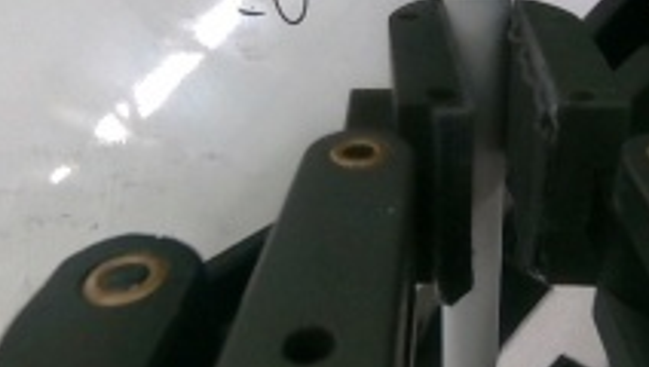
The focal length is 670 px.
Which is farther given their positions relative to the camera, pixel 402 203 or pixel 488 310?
pixel 488 310

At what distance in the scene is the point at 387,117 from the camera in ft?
0.314

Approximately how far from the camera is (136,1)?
207 millimetres

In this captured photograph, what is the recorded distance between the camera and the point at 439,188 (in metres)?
0.084

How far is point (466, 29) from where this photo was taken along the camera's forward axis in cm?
10.9

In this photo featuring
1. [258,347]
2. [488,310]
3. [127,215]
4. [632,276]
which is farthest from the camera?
[127,215]

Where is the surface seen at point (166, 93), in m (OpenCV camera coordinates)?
(-0.045, -0.027, 0.204)

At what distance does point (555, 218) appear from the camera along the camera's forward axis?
87 mm

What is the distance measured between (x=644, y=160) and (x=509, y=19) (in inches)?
1.73

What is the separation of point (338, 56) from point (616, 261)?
158 mm

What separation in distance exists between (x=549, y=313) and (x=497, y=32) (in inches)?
6.15

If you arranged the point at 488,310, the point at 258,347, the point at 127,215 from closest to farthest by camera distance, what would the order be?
1. the point at 258,347
2. the point at 488,310
3. the point at 127,215

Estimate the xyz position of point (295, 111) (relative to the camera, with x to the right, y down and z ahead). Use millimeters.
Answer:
(-9, -23, 217)

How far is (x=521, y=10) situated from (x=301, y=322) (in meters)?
0.074

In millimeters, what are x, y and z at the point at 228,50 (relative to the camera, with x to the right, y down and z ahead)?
(-29, -42, 214)

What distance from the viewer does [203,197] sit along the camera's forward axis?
202 mm

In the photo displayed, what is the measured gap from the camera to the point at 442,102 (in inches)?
3.35

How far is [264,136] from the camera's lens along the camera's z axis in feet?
0.695

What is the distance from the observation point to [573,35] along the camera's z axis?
98 millimetres

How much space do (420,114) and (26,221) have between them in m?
0.135

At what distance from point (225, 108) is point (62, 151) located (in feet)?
0.149

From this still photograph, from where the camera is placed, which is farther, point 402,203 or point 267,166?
point 267,166
